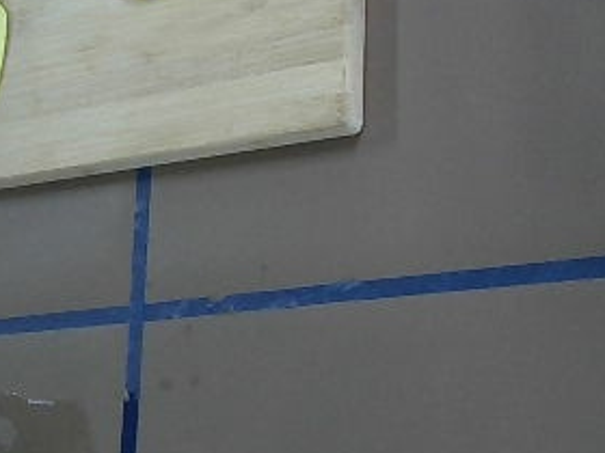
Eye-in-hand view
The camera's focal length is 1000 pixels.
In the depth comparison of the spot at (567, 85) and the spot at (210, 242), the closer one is the spot at (567, 85).
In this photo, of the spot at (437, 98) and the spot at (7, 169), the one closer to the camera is the spot at (437, 98).
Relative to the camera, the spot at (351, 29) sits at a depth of 51 centimeters.
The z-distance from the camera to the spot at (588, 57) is 45 centimeters.
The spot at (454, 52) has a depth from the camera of 49 centimeters.
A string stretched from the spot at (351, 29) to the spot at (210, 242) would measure 14 centimeters.
